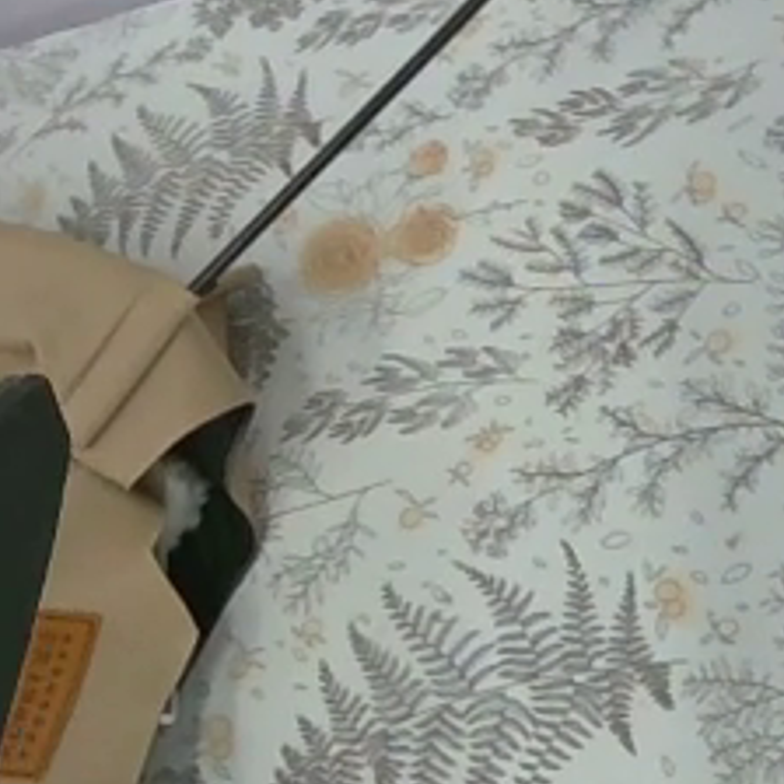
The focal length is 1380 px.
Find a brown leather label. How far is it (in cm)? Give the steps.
Location: (61, 652)
Endpoints: (24, 779), (70, 614)
Span in pixels = √((70 - 24)² + (779 - 614)²) = 171 px
Actual span ≈ 6.2 cm
Distance = focal length · actual span / span in pixels = 1380 · 6.2 / 171 = 50.0 cm
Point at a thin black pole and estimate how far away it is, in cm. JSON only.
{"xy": [302, 180], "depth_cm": 62.1}
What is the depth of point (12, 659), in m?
0.14
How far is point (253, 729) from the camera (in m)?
0.51
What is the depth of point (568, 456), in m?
0.51
